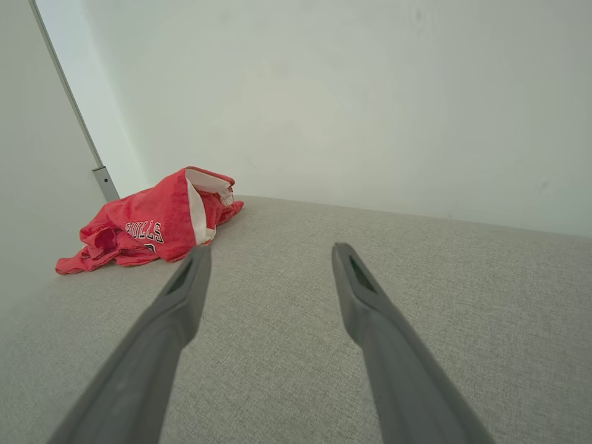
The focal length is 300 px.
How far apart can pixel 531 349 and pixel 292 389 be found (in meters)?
0.154

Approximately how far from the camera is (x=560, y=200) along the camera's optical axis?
432 millimetres

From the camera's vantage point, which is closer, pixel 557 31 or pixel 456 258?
pixel 456 258

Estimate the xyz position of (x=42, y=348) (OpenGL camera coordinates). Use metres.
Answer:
(-0.266, -0.132, -0.287)

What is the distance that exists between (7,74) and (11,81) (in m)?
0.016

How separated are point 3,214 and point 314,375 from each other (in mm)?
1018

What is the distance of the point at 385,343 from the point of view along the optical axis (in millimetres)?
70

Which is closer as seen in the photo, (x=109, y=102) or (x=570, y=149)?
(x=570, y=149)

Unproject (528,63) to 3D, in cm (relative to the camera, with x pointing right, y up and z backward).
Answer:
(29.9, 20.3, -40.1)

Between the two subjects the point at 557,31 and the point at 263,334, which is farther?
the point at 557,31

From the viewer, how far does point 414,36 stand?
46.4 centimetres

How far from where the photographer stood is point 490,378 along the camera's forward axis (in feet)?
0.568

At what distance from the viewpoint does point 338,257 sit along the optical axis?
4.00 inches

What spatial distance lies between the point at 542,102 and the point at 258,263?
42.3 cm

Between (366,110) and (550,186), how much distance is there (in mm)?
300

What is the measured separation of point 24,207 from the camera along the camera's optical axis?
814 mm

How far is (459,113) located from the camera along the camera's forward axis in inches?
18.35

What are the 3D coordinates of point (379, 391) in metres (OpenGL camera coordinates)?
(0.020, -0.039, -0.067)

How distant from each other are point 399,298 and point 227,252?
8.32 inches

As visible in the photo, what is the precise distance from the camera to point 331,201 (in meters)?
0.661

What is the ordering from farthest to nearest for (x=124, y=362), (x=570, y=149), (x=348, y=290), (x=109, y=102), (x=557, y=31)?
(x=109, y=102)
(x=570, y=149)
(x=557, y=31)
(x=348, y=290)
(x=124, y=362)

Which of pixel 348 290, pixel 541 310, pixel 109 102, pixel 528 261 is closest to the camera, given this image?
pixel 348 290

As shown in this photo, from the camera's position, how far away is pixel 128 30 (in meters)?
0.811
